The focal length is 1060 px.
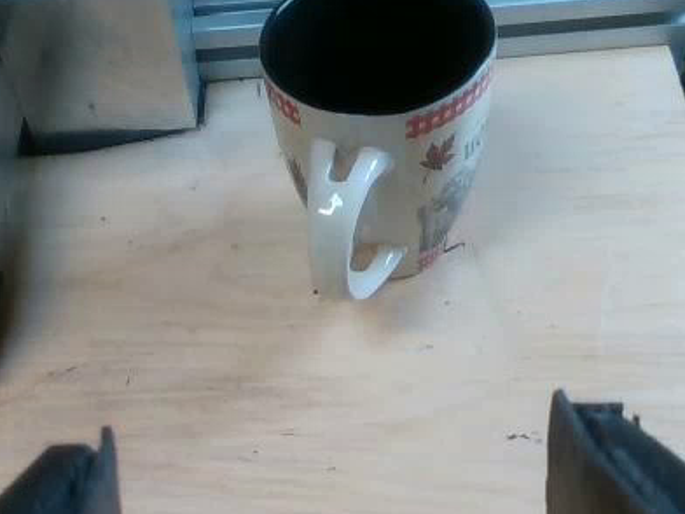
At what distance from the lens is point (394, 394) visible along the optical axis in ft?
1.302

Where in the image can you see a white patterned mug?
(385, 114)

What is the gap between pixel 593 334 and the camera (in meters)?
0.408

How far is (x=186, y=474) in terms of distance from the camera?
0.380 meters

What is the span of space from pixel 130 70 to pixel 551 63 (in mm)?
199

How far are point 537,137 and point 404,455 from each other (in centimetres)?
17.6

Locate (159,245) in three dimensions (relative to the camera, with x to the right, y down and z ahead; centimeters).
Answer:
(-7.9, -0.5, 45.8)

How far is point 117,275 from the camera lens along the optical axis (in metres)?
0.449

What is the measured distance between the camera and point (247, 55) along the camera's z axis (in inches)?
20.12

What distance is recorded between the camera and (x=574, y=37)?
514mm

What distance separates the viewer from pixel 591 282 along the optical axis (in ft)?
1.396

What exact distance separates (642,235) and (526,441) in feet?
0.365

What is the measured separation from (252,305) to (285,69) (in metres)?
0.100

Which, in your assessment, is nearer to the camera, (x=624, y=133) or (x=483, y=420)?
(x=483, y=420)

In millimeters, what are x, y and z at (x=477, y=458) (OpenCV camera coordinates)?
(48, 71, 375)

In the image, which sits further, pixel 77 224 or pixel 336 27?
pixel 77 224

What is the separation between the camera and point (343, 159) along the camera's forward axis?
0.358 metres
